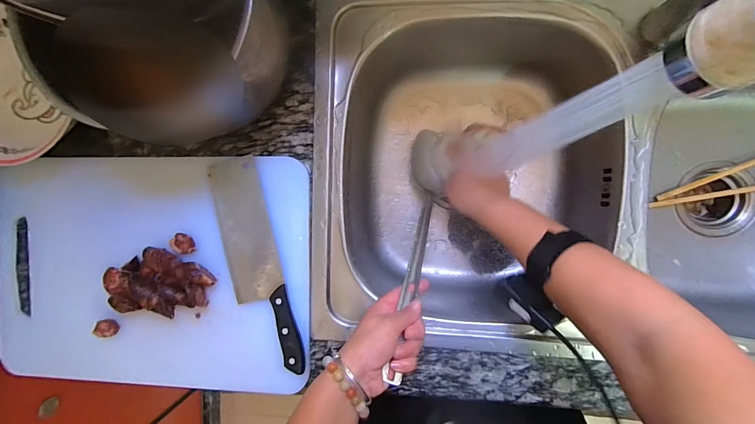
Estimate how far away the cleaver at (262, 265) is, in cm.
43.5
